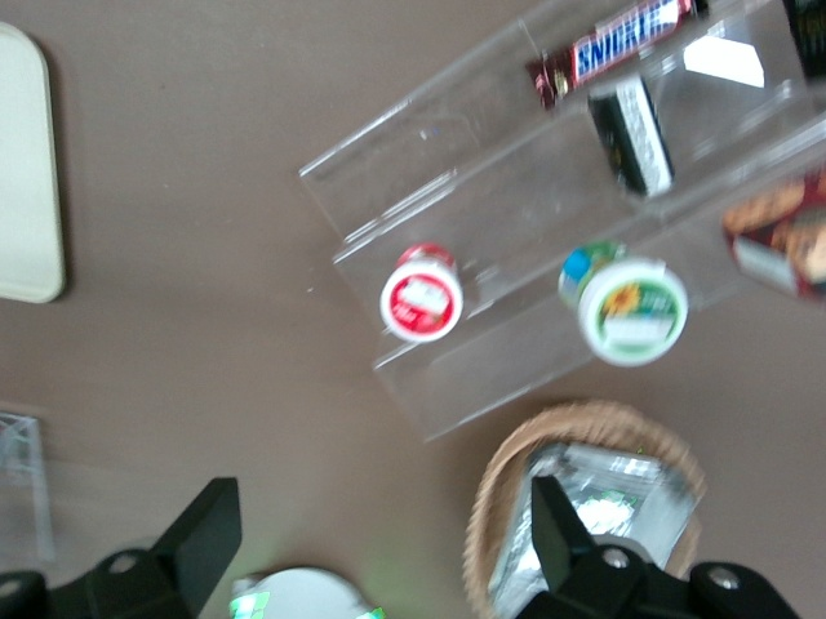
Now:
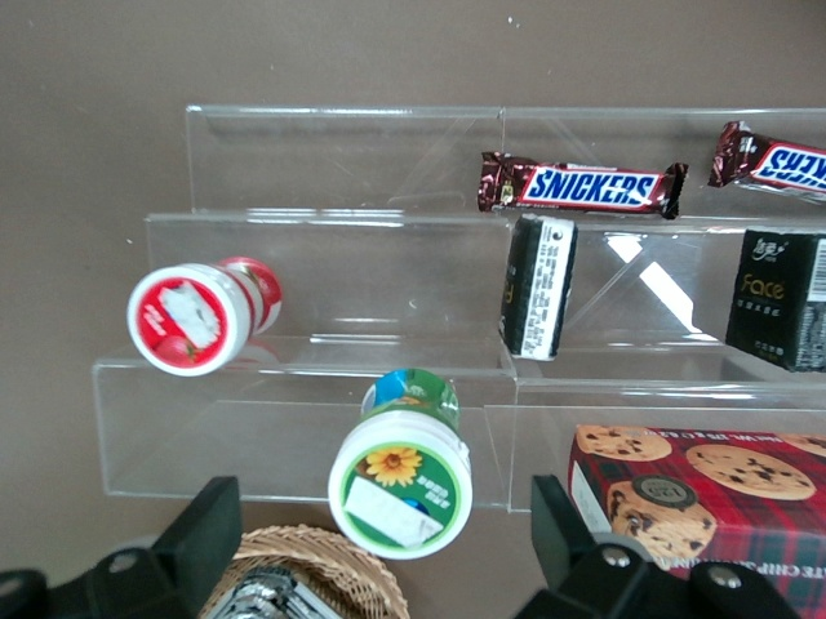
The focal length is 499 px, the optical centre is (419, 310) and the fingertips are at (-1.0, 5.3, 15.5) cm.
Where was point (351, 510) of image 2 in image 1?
[613, 340]
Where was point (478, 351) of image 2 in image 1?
[610, 212]
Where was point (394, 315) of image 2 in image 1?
[535, 223]
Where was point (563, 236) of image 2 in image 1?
[636, 91]
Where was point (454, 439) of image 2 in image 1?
[651, 262]
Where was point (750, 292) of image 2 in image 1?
[808, 33]
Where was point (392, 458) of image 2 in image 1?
[620, 297]
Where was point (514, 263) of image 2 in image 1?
[608, 135]
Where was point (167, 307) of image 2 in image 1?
[407, 300]
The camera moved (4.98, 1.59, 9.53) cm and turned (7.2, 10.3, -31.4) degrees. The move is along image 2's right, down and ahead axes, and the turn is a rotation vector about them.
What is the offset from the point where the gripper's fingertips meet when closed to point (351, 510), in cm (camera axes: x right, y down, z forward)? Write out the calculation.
Same point in image 1: (613, 340)
Lens distortion: small
Without the rotation = (613, 340) rotated by (-7.2, -10.3, 31.4) degrees = (464, 470)
Parallax in x = 464 - 351 = 113 px
Pixels from centre = 464 - 419 = 45 px
Depth = (focal length × move right - pixels from centre × move ahead) / parallax = (499 × 4.98 - 45 × 9.53) / 113 = (2485.02 - 428.85) / 113 = 2056.17 / 113 = 18.2 cm
Right of the camera = (x - centre x) × depth / focal length = (351 - 419) × 18.2 / 499 = -2.5 cm
Down from the camera = (y - centre y) × depth / focal length = (510 - 310) × 18.2 / 499 = 7.3 cm
From the fingertips = (right, down, depth) - fingertips = (-2.5, 7.3, 18.2) - (-1.0, 5.3, 15.5) = (-1.5, 2.0, 2.7) cm
Between the fingers? no
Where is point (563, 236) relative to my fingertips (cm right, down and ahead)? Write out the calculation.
Same point in image 1: (636, 91)
Lens distortion: small
Without the rotation = (636, 91) rotated by (-7.2, -10.3, 31.4) degrees = (592, 278)
Parallax in y = 278 - 236 = 42 px
Pixels from centre = 278 - 310 = -32 px
Depth = (focal length × move down - pixels from centre × move ahead) / parallax = (499 × 1.59 - (-32) × 9.53) / 42 = (793.41 - (-304.96)) / 42 = 1098.37 / 42 = 26.2 cm
Right of the camera = (x - centre x) × depth / focal length = (563 - 419) × 26.2 / 499 = 7.6 cm
Down from the camera = (y - centre y) × depth / focal length = (236 - 310) × 26.2 / 499 = -3.9 cm
From the fingertips = (right, down, depth) - fingertips = (7.6, -3.9, 26.2) - (-1.0, 5.3, 15.5) = (8.6, -9.2, 10.7) cm
Between the fingers? no
